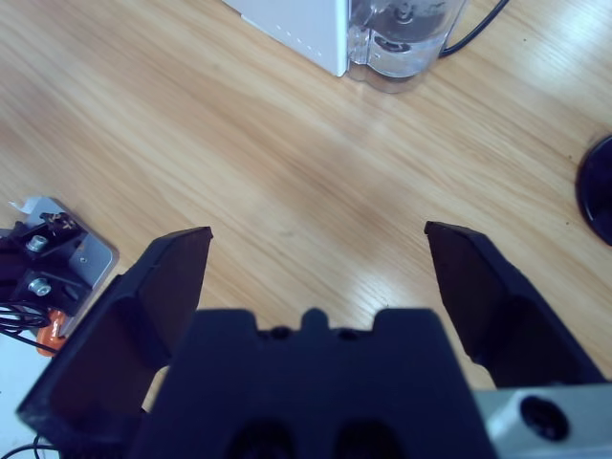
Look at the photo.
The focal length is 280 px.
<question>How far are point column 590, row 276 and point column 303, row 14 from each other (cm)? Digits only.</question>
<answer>33.2</answer>
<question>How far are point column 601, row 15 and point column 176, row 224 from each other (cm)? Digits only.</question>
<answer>46.8</answer>
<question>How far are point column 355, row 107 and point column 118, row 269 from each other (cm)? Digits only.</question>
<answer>28.9</answer>
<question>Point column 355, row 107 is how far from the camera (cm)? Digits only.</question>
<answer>27.4</answer>
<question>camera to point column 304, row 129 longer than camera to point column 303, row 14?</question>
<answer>yes</answer>
